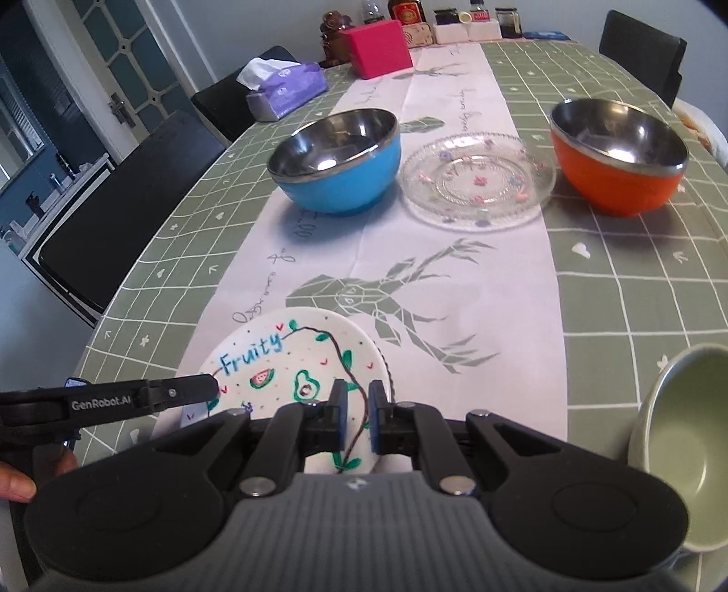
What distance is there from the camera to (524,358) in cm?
18.2

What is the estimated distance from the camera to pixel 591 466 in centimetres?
5.3

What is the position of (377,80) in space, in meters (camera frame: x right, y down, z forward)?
(0.040, -0.462, 0.590)

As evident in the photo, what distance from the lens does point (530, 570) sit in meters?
0.033

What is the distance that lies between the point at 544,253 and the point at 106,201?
57.9 centimetres

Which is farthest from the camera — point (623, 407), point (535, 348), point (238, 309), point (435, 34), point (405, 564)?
point (435, 34)

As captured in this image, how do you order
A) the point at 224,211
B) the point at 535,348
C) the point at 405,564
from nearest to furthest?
1. the point at 405,564
2. the point at 535,348
3. the point at 224,211

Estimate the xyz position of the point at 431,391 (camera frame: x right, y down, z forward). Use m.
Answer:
(0.042, 0.049, 0.190)

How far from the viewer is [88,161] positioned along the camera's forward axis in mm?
1450

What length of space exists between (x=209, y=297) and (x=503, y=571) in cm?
32.4

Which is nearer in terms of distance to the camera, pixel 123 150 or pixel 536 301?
pixel 536 301

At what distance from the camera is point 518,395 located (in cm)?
17.1

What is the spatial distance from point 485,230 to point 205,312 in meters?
0.256

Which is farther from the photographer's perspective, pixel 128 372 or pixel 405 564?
pixel 128 372

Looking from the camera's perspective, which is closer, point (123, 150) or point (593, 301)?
point (593, 301)

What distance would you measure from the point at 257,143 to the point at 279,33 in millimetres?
692

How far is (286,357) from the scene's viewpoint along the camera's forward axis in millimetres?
199

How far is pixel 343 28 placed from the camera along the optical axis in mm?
727

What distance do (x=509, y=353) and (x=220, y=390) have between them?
178mm

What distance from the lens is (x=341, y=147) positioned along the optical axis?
0.318 meters

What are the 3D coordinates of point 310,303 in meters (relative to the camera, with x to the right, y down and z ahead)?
(-0.037, -0.003, 0.261)

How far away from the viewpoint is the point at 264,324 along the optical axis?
213 millimetres

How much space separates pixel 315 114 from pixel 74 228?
450mm
